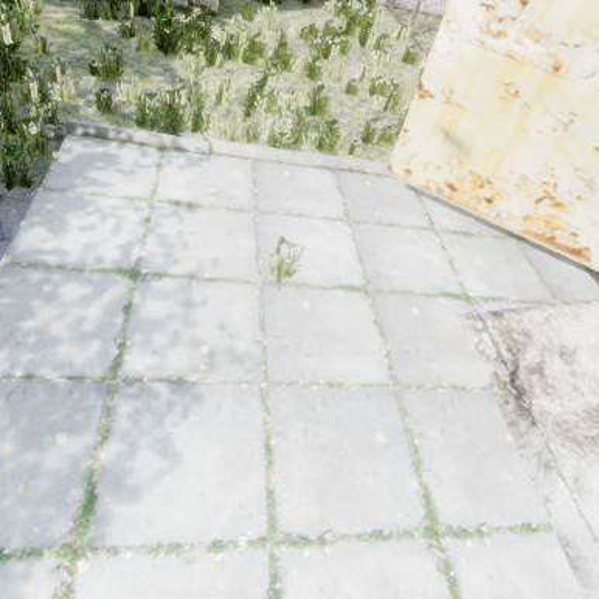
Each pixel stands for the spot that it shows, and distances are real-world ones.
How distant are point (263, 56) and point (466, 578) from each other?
7.51m

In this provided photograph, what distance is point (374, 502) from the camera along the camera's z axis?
3252 millimetres

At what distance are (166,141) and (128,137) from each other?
0.41 metres

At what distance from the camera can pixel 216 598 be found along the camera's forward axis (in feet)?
9.06

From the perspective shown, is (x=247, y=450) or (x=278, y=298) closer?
(x=247, y=450)

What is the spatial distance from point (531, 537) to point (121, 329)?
302 cm

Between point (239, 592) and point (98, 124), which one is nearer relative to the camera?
point (239, 592)

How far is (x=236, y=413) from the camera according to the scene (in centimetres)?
345

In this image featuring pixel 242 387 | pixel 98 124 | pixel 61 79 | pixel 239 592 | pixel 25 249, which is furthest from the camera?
pixel 61 79

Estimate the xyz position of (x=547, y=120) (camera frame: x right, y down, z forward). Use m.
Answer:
(2.18, -1.59, 4.13)

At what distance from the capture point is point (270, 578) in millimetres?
2868

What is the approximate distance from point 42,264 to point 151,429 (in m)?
1.68

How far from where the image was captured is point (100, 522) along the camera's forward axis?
9.41ft

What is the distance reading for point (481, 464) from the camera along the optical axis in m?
3.58

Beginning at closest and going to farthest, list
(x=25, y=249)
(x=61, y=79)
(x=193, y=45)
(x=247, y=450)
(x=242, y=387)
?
(x=247, y=450)
(x=242, y=387)
(x=25, y=249)
(x=61, y=79)
(x=193, y=45)

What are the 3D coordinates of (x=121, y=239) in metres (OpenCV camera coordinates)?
(-1.54, -0.55, 4.30)

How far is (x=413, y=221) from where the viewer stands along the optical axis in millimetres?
5437

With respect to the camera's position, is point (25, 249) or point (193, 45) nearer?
point (25, 249)

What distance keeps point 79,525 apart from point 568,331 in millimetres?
3956

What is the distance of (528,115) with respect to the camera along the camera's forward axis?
4.17 metres

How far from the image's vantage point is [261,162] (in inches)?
221

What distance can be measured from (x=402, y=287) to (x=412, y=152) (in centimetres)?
143

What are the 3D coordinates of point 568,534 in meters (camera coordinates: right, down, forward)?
(1.70, 1.44, 3.36)
